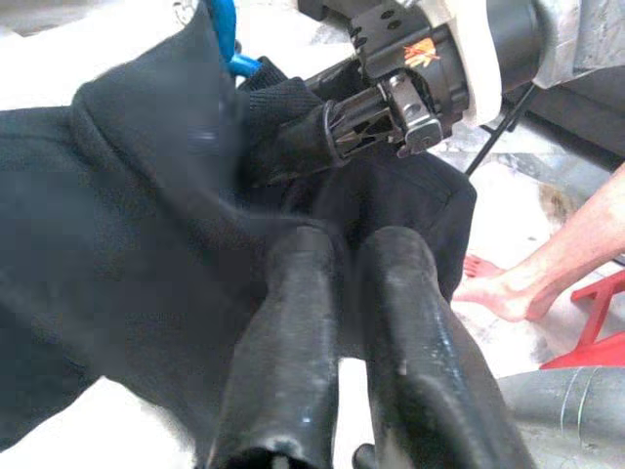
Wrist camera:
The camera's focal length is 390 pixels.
[request] What is the depth value of the surface at (297, 340)? Use centimeters.
[reply] 5.9 cm
[request] From where this photo was taken, how far away is the surface at (530, 208)? Use centimeters.
[reply] 107.6 cm
[request] Can you see whether the surface at (262, 168) or the surface at (407, 70) is farther from the camera?
[reply] the surface at (262, 168)
[request] how much farther is the surface at (495, 293) compared to the surface at (482, 45)
Use centimeters.
[reply] 69.9 cm
